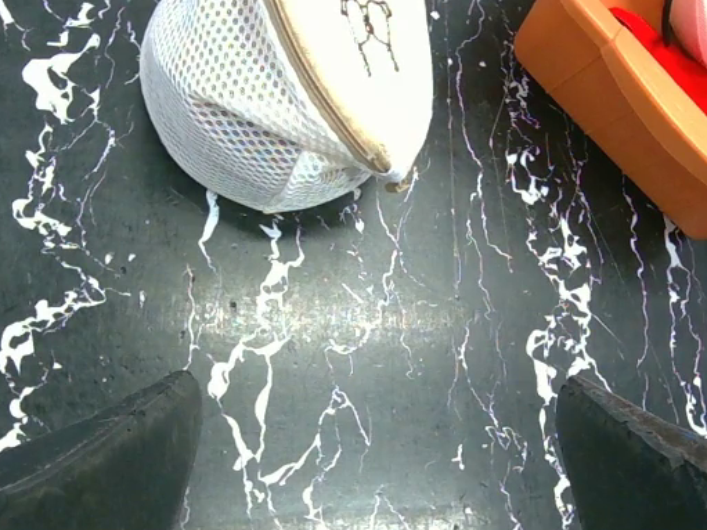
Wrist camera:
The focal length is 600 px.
the laundry bag seen at column 288, row 78 horizontal offset from tool tip: left by 3.9 cm
the laundry bag seen at column 288, row 78 offset from the fingertips along pointing direction: 15.3 cm
